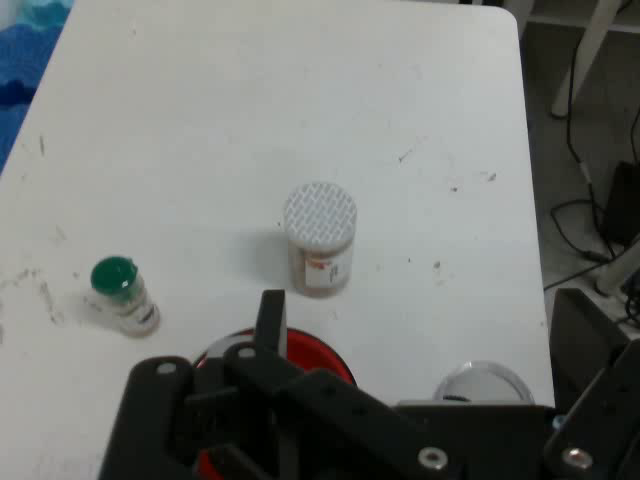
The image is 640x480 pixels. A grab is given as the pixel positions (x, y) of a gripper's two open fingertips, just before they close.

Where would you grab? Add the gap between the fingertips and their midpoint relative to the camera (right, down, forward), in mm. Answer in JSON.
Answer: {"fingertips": [[273, 228], [366, 229]], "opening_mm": 85, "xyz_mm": [-1, -9, 550]}

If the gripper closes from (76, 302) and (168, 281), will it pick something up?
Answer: Yes

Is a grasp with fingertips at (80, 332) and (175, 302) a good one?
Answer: No

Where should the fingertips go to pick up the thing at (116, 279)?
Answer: [[91, 308], [153, 270]]

